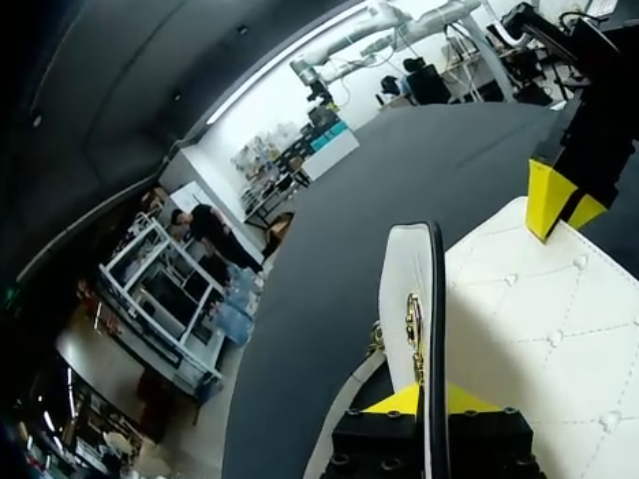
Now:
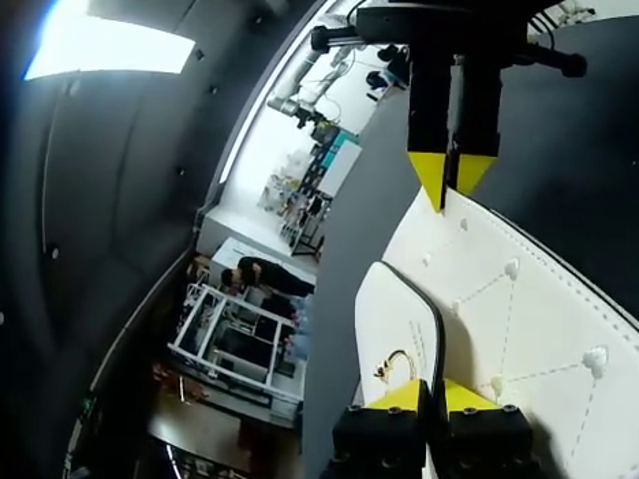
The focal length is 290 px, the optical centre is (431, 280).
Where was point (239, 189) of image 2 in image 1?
[221, 137]
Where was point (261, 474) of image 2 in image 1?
[150, 430]
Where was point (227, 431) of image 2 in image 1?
[128, 376]
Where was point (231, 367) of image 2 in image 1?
[151, 313]
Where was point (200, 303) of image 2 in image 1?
[143, 235]
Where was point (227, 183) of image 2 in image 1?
[213, 126]
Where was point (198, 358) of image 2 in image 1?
[123, 291]
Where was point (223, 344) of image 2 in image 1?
[151, 286]
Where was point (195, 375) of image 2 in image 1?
[115, 307]
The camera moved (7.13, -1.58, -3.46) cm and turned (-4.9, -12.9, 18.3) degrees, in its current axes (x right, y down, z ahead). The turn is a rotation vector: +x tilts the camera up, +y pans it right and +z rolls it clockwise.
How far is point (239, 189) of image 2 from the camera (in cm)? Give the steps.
In image 1: (221, 137)
Lens distortion: too large to triangulate
Estimated depth ≈ 472.2 cm
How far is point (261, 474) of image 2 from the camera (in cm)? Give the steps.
In image 1: (150, 430)
Lens distortion: too large to triangulate
Estimated depth ≈ 307.6 cm
